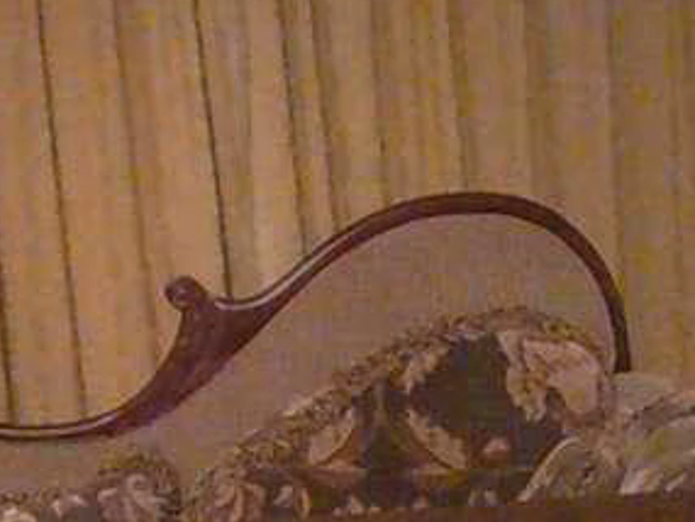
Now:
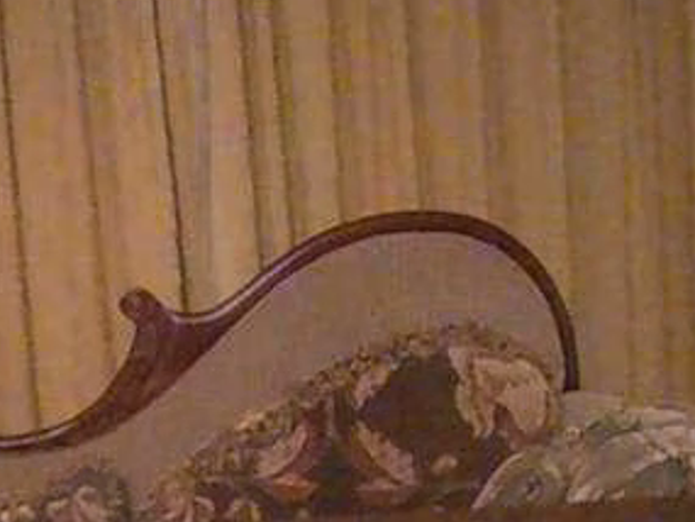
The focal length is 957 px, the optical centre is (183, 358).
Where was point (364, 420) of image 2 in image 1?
[413, 405]
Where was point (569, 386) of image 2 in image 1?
[621, 368]
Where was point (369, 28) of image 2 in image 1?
[410, 6]
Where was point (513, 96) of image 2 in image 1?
[558, 72]
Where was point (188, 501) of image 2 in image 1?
[238, 488]
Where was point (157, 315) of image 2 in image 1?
[202, 302]
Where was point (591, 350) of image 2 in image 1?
[644, 330]
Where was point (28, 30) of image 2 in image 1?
[66, 19]
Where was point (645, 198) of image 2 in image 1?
out of view
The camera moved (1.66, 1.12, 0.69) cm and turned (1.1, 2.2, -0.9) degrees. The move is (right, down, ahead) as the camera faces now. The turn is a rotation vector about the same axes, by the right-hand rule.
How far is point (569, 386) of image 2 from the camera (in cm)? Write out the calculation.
Match in image 1: (621, 368)
Lens distortion: small
Without the rotation = (621, 368) rotated by (-1.1, -2.2, 0.9) degrees = (577, 393)
Shift in x = 577 − 569 = 8 px, too small to triangulate
Depth by eye ≈ 175.0 cm
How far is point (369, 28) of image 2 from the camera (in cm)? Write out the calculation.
Match in image 1: (410, 6)
Lens distortion: small
Without the rotation = (410, 6) rotated by (-1.1, -2.2, 0.9) degrees = (375, 33)
Shift in x = 375 − 369 = 6 px, too small to triangulate
Depth by eye ≈ 228.2 cm
